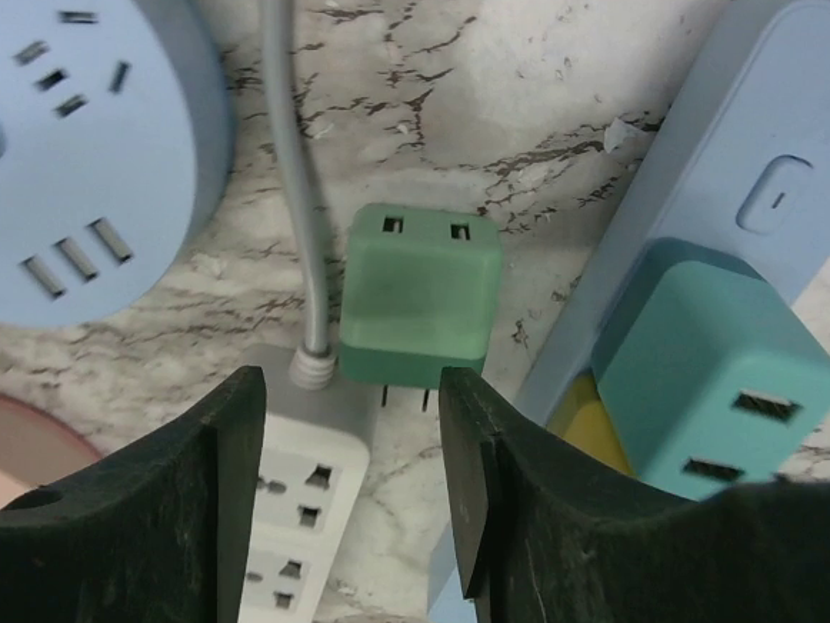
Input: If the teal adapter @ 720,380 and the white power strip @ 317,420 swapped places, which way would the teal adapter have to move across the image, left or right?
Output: Left
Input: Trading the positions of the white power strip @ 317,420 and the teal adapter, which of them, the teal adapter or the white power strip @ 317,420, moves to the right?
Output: The white power strip
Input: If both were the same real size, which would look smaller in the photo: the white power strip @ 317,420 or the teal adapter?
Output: The white power strip
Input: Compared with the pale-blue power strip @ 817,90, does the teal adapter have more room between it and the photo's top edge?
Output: Yes
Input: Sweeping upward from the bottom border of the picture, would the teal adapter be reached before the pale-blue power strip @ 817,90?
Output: Yes
